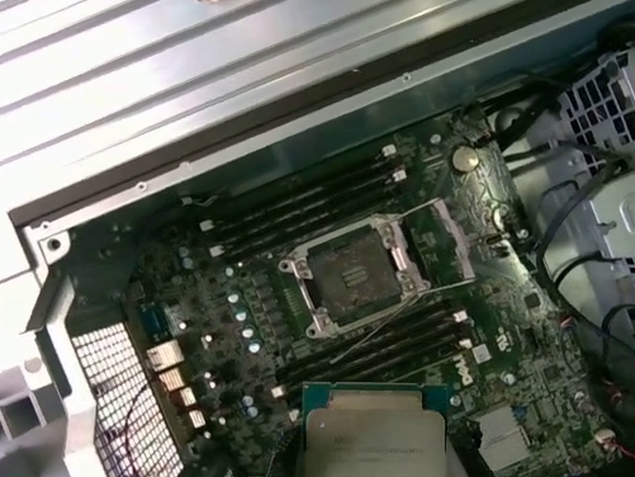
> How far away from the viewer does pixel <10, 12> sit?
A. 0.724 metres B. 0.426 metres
B
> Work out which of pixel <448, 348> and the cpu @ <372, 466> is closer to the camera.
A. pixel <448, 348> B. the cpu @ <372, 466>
B
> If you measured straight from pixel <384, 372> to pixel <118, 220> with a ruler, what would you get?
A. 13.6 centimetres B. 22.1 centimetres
B
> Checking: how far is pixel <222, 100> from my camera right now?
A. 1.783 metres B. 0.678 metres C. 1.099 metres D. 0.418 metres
D
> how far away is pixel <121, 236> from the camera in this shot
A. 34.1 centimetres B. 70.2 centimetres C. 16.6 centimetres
A
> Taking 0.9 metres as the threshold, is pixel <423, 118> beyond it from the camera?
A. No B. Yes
A
